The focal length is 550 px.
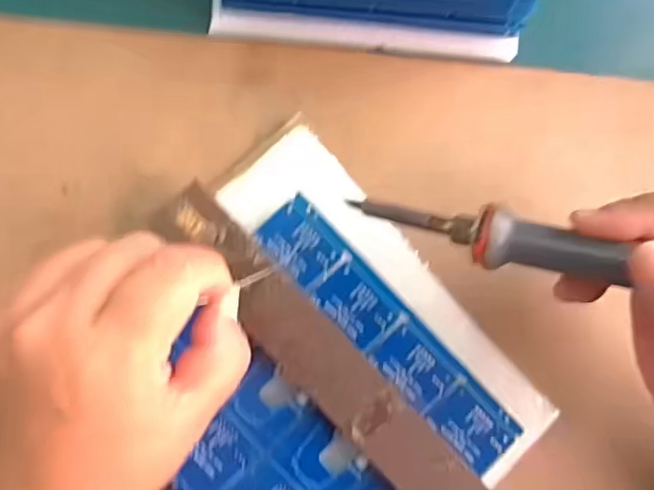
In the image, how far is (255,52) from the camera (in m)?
0.303

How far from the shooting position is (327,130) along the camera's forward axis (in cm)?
30.1

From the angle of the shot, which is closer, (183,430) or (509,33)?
(183,430)

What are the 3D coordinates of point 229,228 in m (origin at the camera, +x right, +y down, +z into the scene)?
(-0.044, -0.008, 0.259)

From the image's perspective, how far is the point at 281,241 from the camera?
0.274m

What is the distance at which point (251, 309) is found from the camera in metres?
0.256

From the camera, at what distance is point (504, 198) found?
29.9 cm

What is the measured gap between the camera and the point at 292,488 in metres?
0.264

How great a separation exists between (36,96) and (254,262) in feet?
0.495

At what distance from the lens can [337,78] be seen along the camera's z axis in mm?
304

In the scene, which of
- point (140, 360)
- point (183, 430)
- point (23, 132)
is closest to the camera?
point (140, 360)

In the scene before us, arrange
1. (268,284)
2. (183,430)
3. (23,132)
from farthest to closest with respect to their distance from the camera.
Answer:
(23,132) → (268,284) → (183,430)

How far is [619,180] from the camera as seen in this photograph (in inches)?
11.63

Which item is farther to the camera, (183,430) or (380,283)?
(380,283)

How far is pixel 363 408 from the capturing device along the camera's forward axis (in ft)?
0.829

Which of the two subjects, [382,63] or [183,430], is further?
[382,63]

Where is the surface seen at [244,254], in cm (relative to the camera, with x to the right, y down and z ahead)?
(-3.7, 0.4, 25.6)

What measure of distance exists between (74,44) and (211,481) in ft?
0.760

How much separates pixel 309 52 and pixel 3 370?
21.0 cm

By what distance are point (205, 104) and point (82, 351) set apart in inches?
6.64

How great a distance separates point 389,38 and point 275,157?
0.096 meters

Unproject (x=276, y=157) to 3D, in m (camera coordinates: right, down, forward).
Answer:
(-0.025, -0.045, 0.282)

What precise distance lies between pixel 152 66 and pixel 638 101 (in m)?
0.271
